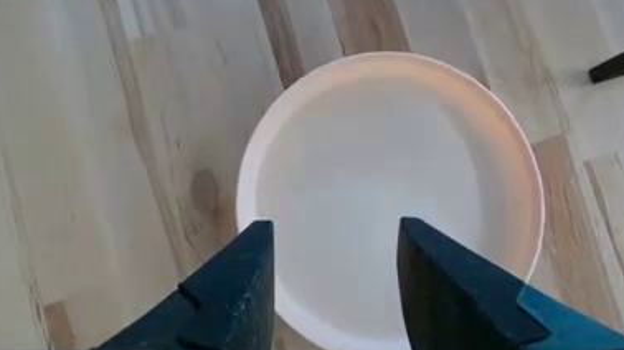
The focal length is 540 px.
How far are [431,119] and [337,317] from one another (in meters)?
0.139

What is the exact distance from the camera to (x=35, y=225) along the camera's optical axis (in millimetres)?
319

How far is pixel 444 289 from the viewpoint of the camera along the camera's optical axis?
81mm

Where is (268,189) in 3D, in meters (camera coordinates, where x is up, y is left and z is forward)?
(-0.009, 0.028, 0.335)

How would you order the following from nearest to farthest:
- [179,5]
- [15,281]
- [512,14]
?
[15,281] < [179,5] < [512,14]

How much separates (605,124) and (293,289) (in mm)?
234

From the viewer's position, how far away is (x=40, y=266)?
0.317 metres

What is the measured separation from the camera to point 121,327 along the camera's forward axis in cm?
31.9

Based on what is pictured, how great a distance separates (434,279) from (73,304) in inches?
11.42

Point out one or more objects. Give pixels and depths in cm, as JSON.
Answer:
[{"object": "pale peach plate", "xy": [387, 190], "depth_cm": 34.3}]

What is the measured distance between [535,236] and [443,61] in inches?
4.94

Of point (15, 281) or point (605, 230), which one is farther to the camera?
point (605, 230)

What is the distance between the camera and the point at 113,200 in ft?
1.067

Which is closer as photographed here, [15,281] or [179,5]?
[15,281]

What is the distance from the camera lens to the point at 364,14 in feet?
1.158

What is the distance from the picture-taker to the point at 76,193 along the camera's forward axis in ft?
1.060

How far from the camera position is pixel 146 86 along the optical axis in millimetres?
334

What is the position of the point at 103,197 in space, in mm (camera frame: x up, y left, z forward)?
(-14, 129, 325)
